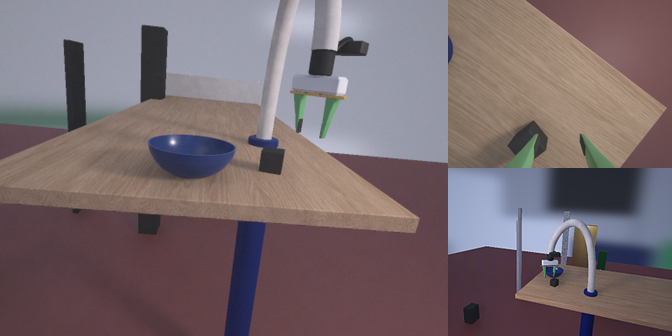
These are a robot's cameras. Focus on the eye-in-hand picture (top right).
* **lens-to-cube at pixel (525,138) distance (centimetres):** 21
* **the surface at (460,8) camera distance (centimetres):** 24
* **Distance (the cube at pixel (525,138), the surface at (475,89)) (centimetres):** 14
* **the surface at (585,28) camera depth (centimetres):** 116
